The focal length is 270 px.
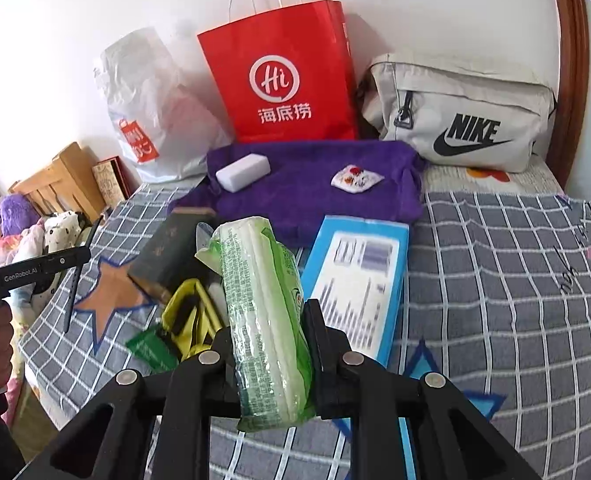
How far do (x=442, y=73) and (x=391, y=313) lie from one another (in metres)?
0.360

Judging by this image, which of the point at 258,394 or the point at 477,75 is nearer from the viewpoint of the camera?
the point at 258,394

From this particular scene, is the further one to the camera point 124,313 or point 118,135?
point 118,135

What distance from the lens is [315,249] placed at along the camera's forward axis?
256 mm

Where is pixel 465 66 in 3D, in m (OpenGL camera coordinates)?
(0.273, 0.271, -0.298)

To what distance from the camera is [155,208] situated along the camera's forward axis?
18.93 inches

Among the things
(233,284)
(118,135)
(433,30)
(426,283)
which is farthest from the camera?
(118,135)

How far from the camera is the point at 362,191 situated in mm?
380

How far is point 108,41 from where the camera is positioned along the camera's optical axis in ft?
1.468

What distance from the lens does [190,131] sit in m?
0.451

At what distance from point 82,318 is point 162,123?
1.176 ft

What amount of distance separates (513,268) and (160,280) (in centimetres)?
40.5

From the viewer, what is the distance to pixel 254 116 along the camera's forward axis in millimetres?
452

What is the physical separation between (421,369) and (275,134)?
0.436 m

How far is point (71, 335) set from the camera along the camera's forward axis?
11.79 inches

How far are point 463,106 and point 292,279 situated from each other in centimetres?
39.6

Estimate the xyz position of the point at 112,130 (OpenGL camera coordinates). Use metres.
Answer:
(-0.596, 0.361, -0.684)

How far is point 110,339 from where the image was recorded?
287 millimetres

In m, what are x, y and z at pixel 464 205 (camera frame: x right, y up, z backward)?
(0.235, 0.047, -0.321)

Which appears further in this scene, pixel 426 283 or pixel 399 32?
pixel 399 32

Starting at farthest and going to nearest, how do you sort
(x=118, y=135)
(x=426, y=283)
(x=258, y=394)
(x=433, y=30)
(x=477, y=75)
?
1. (x=118, y=135)
2. (x=433, y=30)
3. (x=477, y=75)
4. (x=426, y=283)
5. (x=258, y=394)

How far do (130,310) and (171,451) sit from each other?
1.136 ft

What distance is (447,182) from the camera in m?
0.367
